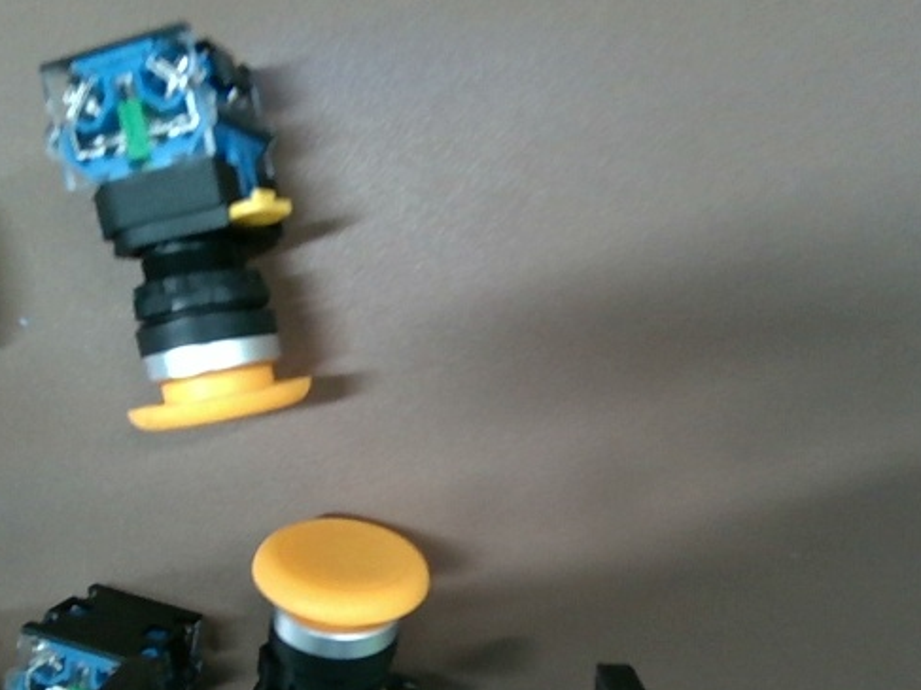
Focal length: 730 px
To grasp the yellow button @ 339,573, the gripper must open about 3.7 centimetres.
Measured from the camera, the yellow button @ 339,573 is 15.6 centimetres away.
